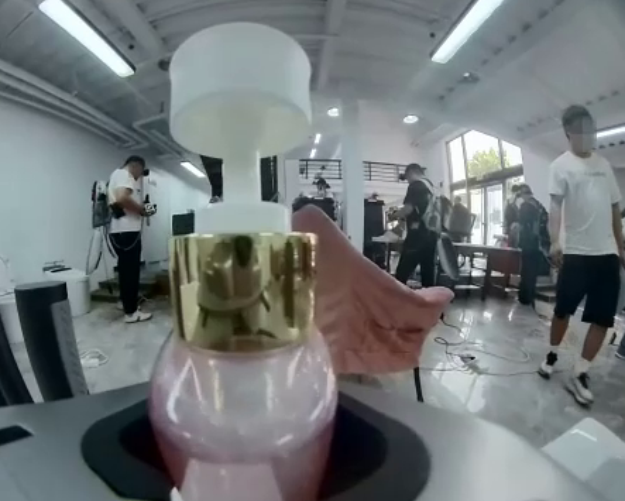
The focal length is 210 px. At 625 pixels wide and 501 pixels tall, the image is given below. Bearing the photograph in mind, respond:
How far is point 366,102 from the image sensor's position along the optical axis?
261.6 centimetres

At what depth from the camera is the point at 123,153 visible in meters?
2.571

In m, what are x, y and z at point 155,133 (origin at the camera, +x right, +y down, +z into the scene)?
(-2.366, -1.969, 2.577)

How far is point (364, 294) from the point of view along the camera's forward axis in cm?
65.7

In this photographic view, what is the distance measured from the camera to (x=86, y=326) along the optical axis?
1.142 m

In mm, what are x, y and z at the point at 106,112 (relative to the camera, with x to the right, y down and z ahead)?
(-2820, -2175, 1892)

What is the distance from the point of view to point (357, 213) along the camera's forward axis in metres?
2.581

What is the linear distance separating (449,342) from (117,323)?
2.934 m

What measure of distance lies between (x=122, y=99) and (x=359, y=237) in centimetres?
366.5

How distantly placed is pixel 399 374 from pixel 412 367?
17.31 inches

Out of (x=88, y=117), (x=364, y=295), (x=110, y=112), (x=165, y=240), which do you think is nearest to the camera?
(x=364, y=295)

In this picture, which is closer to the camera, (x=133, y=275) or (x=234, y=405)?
(x=234, y=405)

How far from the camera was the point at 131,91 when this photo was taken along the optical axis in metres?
1.727

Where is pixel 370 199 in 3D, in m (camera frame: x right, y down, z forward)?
(0.776, -0.674, 2.850)

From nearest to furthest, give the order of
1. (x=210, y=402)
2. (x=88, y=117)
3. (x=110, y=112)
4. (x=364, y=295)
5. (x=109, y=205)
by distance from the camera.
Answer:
(x=210, y=402) < (x=364, y=295) < (x=109, y=205) < (x=88, y=117) < (x=110, y=112)

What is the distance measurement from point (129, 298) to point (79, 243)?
1517mm

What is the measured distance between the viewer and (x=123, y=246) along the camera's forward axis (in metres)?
1.389

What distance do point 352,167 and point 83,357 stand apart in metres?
3.196

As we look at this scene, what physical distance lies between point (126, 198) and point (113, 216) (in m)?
0.220

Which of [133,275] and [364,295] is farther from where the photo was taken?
[133,275]

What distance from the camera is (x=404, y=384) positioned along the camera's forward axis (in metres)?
1.058

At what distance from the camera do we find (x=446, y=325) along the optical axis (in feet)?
6.302

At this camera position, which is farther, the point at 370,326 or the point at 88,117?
the point at 88,117
